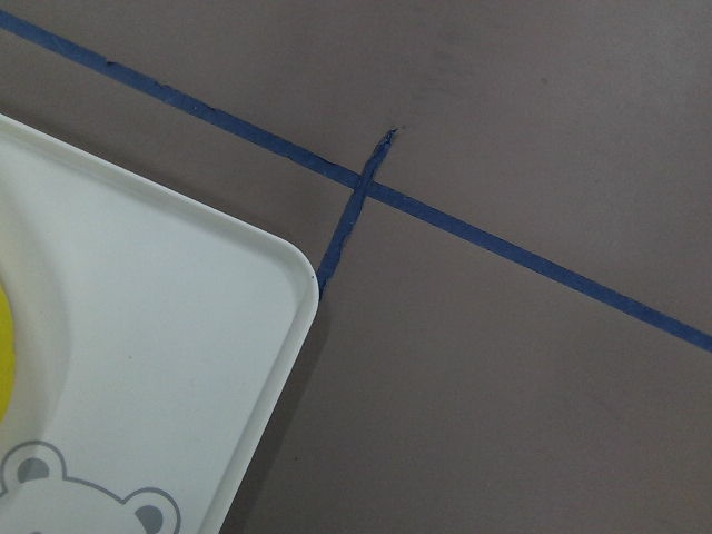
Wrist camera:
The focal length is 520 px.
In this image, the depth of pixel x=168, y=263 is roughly 0.297 m.
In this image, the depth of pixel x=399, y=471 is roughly 0.306 m.
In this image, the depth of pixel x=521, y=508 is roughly 0.311 m.
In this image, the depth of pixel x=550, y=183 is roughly 0.325 m.
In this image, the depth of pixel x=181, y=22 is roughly 0.308 m.
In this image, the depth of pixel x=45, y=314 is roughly 0.289 m.
